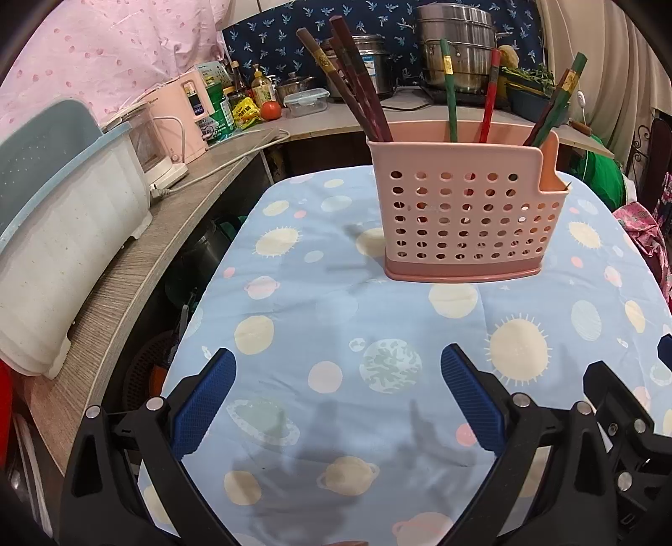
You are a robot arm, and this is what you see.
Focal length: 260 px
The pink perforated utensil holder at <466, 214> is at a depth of nineteen centimetres.
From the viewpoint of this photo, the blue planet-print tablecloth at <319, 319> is twenty-five centimetres away.
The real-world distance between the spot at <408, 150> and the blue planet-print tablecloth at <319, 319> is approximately seventeen centimetres.
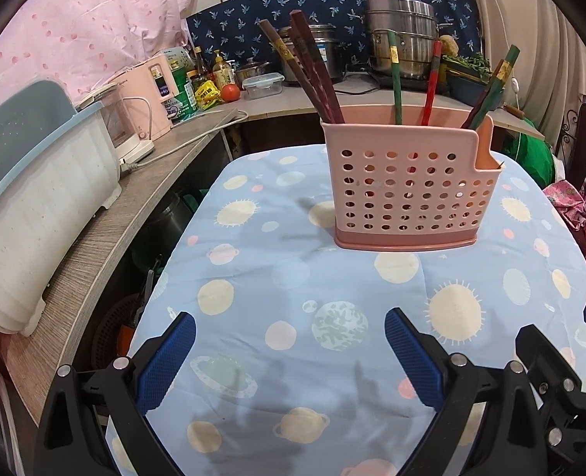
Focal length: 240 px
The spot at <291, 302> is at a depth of twenty-three centimetres.
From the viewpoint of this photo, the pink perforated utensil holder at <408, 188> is twenty centimetres away.
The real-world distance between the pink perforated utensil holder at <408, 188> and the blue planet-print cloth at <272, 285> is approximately seventeen centimetres.
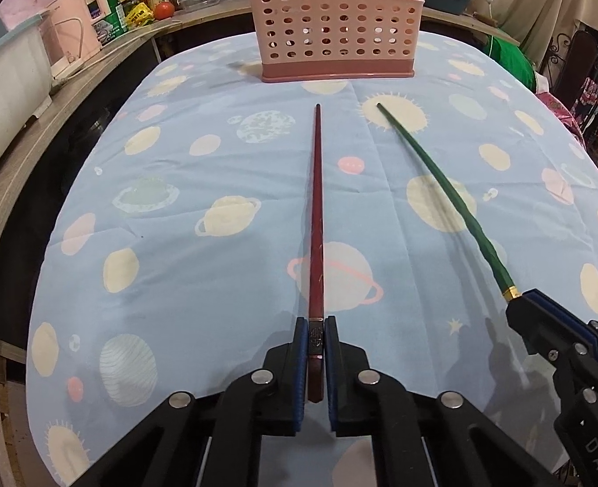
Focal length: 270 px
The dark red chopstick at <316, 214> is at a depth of sixteen centimetres.
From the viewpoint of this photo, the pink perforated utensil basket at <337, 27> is twenty-one centimetres away.
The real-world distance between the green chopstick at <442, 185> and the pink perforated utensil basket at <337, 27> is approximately twenty centimetres.
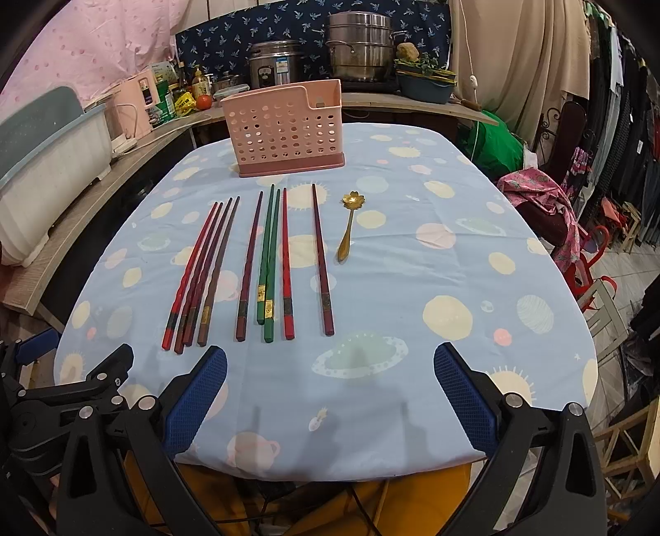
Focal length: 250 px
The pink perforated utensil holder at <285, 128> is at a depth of thirty-four centimetres.
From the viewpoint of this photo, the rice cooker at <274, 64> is seventy-five centimetres away.
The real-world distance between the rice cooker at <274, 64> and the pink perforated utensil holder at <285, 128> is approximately seventy-eight centimetres.
